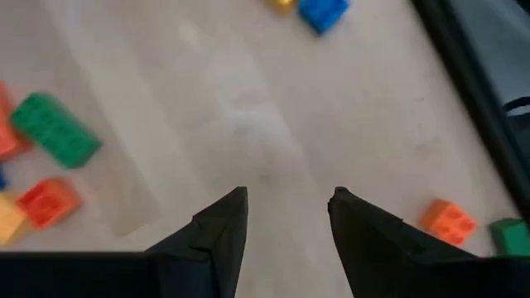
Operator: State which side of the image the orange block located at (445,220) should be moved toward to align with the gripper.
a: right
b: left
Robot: b: left
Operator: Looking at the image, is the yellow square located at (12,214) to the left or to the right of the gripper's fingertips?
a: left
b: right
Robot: a: left
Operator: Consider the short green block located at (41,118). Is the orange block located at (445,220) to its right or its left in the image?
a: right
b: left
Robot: a: right
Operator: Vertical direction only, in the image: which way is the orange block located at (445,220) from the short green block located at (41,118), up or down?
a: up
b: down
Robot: b: down
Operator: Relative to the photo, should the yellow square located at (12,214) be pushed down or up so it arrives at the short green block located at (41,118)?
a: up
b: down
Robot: a: up
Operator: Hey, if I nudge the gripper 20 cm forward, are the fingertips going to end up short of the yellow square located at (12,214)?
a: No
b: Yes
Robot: a: No
